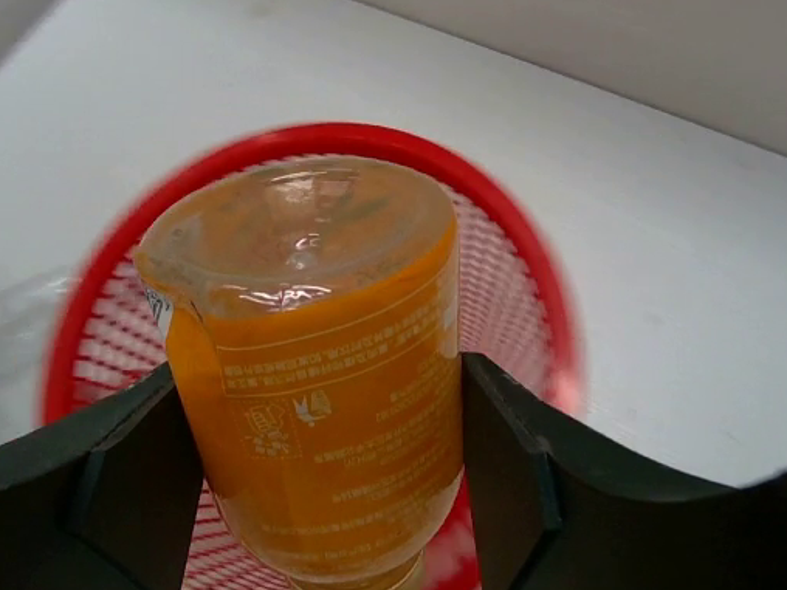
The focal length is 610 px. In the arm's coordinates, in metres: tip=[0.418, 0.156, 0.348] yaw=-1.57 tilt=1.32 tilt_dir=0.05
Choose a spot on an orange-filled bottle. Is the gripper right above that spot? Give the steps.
Orange-filled bottle: pixel (318, 369)
Where the gripper would land: (338, 366)
Offset right in the picture ≈ 0.008 m (as if seen from straight overhead; perspective puts the point's pixel left of the landing spot)
Offset up in the picture ≈ -0.016 m
Picture right, in the arm's axes = (cos(yaw), sin(yaw)) = (cos(-1.57), sin(-1.57)) = (0.001, -1.000)
Picture up, in the arm's axes = (-sin(yaw), cos(yaw)) = (1.000, 0.001)
Move = offset right × picture right + offset up × picture up = 0.008 × (0.001, -1.000) + (-0.016) × (1.000, 0.001) = (-0.016, -0.008) m
New position = tip + move = (0.418, 0.156) + (-0.016, -0.008) = (0.402, 0.148) m
Length of the move = √((-0.016)² + (-0.008)²) = 0.018 m
Lined up (within 0.02 m)? 0.018 < 0.02, so yes
